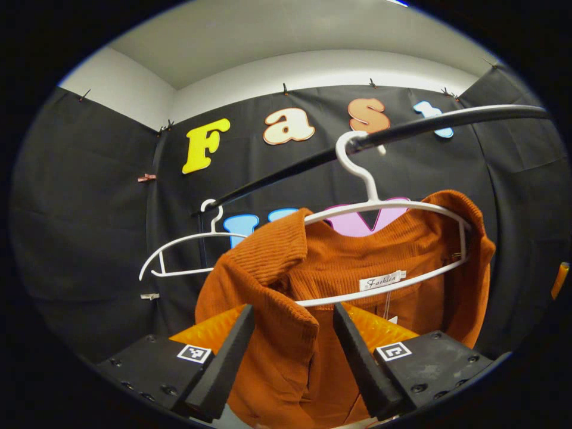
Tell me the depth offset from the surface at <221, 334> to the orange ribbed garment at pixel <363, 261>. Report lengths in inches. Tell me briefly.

By about 4.4 inches.

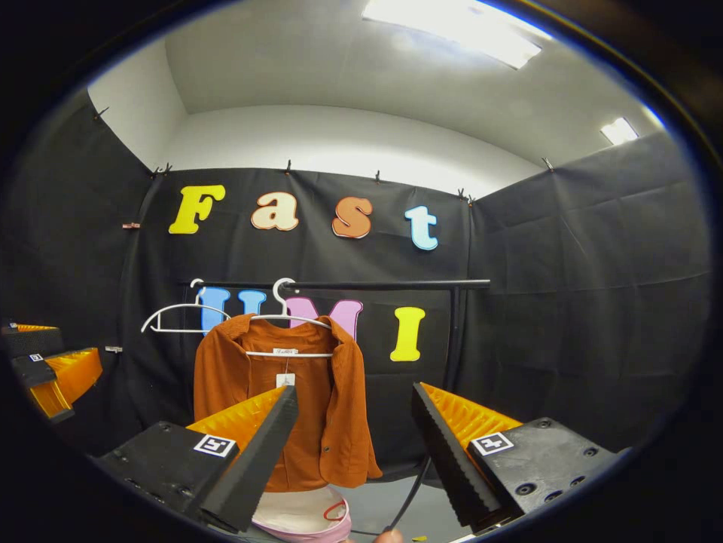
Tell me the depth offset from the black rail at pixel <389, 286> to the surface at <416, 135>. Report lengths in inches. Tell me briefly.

By about 50.6 inches.

